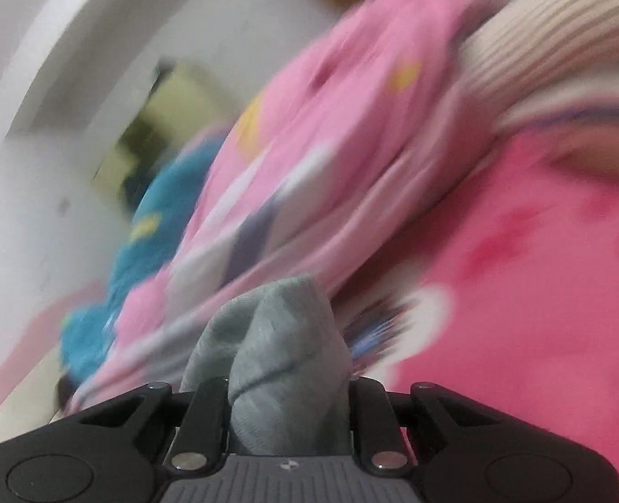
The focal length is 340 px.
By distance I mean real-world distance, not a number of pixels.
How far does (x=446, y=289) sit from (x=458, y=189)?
215 millimetres

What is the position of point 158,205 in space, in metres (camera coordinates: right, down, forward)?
(-0.372, -0.120, 0.789)

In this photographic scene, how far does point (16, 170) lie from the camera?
1493mm

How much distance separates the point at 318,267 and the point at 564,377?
0.315 meters

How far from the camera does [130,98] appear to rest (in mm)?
2138

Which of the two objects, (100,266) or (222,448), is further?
(100,266)

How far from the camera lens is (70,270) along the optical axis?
1.453 m

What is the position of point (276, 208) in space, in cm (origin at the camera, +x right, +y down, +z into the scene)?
(-4.1, -5.5, 43.2)

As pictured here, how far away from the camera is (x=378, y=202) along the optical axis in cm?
44.2

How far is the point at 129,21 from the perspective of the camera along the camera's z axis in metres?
1.897

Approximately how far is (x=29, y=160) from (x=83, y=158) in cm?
46.5

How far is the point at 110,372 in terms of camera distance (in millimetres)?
521

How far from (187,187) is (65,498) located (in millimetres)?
833

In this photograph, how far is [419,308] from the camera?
38.3 cm

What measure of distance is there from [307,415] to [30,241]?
6.291ft

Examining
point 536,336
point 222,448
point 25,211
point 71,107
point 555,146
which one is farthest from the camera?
point 71,107

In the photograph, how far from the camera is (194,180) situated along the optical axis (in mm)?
805

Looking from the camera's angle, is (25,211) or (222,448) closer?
(222,448)

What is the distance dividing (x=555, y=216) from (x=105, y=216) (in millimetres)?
2245

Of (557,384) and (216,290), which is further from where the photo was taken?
(216,290)

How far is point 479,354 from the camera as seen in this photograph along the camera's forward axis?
0.261m

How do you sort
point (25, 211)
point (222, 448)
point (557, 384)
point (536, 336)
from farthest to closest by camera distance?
1. point (25, 211)
2. point (536, 336)
3. point (557, 384)
4. point (222, 448)

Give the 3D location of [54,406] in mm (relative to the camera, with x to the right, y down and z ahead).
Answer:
(-957, 566, 929)
